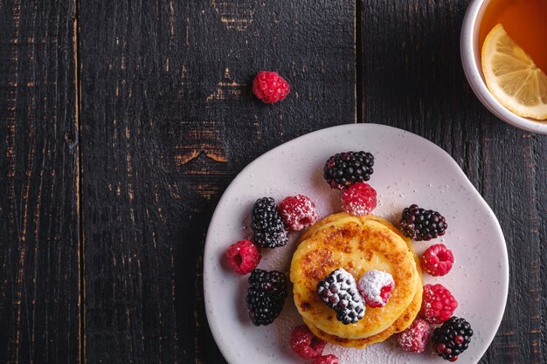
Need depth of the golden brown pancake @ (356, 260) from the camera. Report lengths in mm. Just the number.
500
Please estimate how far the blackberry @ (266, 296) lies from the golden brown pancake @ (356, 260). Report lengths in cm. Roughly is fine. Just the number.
5
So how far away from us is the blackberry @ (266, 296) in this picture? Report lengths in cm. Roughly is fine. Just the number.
50
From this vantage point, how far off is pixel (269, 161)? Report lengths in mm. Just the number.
519
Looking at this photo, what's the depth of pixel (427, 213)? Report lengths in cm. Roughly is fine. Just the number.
50
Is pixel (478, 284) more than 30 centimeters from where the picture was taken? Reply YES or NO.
YES
